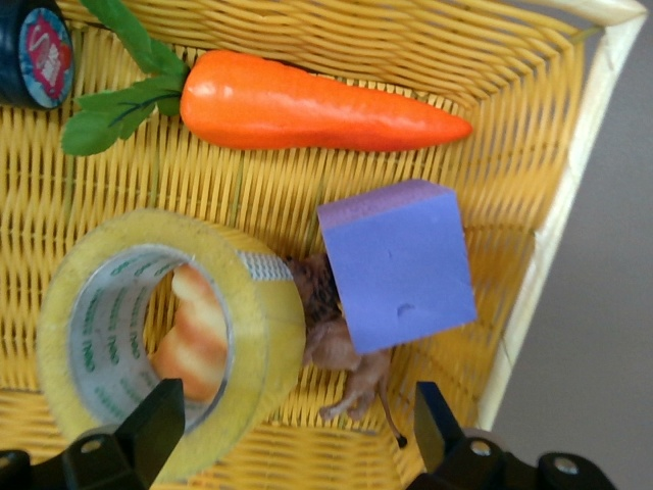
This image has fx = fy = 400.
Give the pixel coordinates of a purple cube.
398,265
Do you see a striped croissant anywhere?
yes
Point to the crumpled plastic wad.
not in frame
